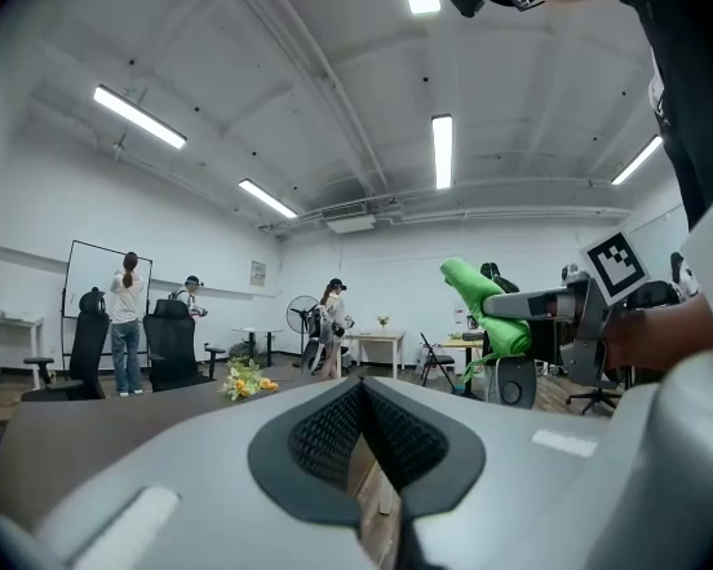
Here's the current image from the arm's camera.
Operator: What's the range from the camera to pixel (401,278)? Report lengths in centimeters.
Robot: 365.9 centimeters.
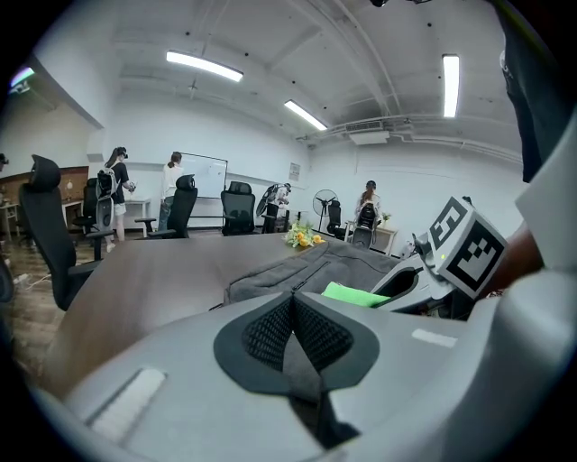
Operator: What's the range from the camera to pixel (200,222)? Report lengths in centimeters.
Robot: 288.9 centimeters.
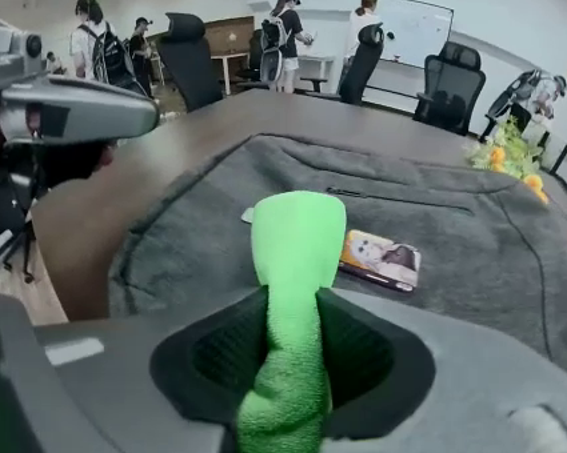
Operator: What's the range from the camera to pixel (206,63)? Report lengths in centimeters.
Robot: 99.8 centimeters.
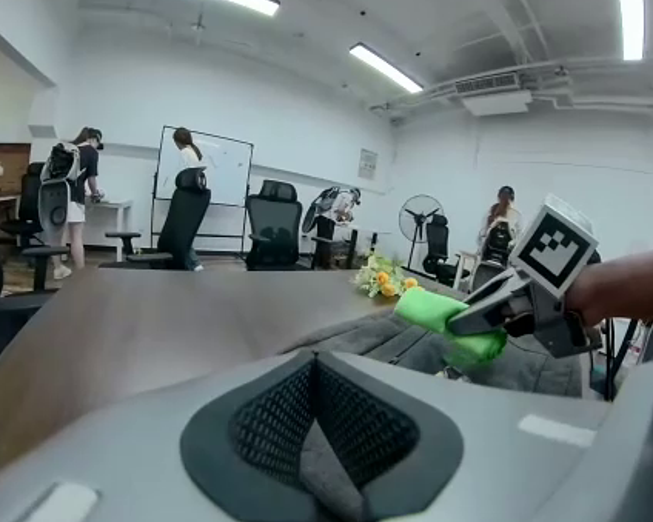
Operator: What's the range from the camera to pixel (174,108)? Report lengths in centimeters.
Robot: 226.2 centimeters.
